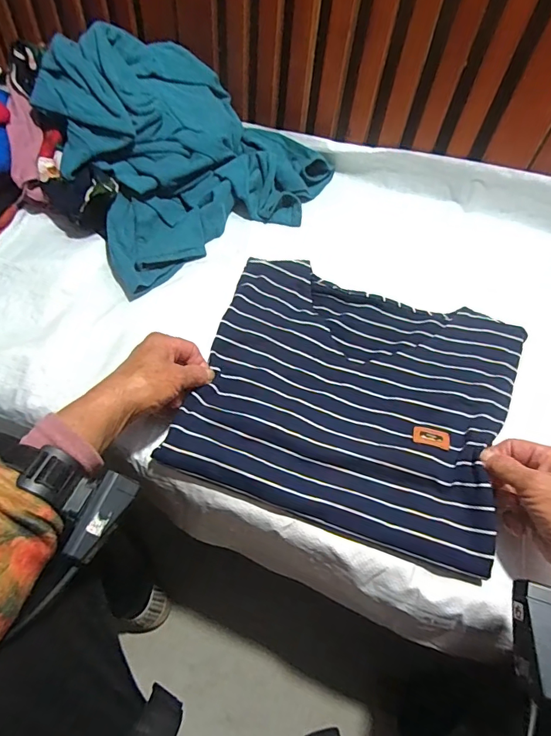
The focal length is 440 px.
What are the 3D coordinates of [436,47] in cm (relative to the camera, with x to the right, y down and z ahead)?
(18.0, -35.7, 49.1)

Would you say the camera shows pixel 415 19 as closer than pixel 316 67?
Yes

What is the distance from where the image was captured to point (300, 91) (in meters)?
0.579

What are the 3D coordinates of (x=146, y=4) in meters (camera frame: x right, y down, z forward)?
(-0.168, -0.473, 0.572)

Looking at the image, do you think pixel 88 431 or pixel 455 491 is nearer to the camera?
pixel 88 431

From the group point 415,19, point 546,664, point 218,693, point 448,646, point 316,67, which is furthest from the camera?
point 218,693

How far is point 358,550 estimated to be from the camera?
0.405 metres

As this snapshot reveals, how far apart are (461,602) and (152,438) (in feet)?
1.067

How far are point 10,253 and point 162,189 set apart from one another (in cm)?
20.2

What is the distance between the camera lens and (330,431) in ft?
1.448

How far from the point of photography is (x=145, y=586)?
654 mm

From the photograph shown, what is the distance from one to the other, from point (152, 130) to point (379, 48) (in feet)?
0.937

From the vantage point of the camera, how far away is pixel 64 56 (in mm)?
511

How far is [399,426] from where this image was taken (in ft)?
1.452

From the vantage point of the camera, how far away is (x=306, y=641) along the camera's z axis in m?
0.709

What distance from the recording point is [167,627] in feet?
2.345

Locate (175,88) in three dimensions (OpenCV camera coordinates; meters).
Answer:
(-0.128, -0.357, 0.562)

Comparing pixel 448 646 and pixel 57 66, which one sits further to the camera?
pixel 57 66

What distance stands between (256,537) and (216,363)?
0.202m

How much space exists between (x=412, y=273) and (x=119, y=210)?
40.1 centimetres

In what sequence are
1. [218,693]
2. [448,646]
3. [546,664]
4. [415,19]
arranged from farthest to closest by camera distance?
[218,693], [415,19], [448,646], [546,664]

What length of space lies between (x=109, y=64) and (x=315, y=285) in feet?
1.194

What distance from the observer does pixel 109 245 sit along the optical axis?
535 millimetres
